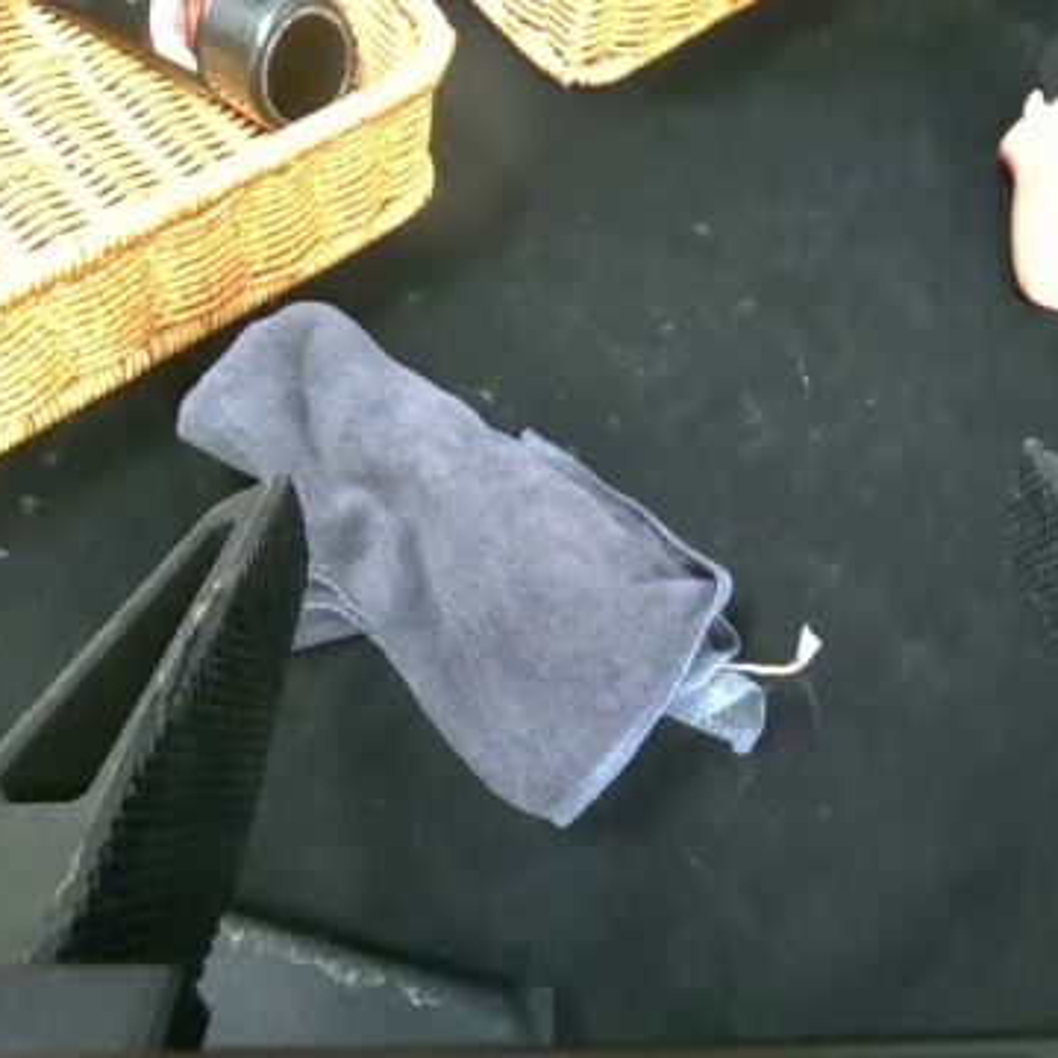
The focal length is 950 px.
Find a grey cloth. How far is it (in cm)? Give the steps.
Position in the image: (480, 574)
Edge pixels: (203, 378), (660, 718)
Size in the image = sqrt((660 - 203)**2 + (718 - 378)**2) = 570 px
Real size ~ 16.0 cm
Distance from the camera = focal length * real size / size in the image = 950 * 16.0 / 570 = 26.7 cm
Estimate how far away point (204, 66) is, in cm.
31.7
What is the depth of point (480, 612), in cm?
26.0
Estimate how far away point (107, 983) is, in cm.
5.9
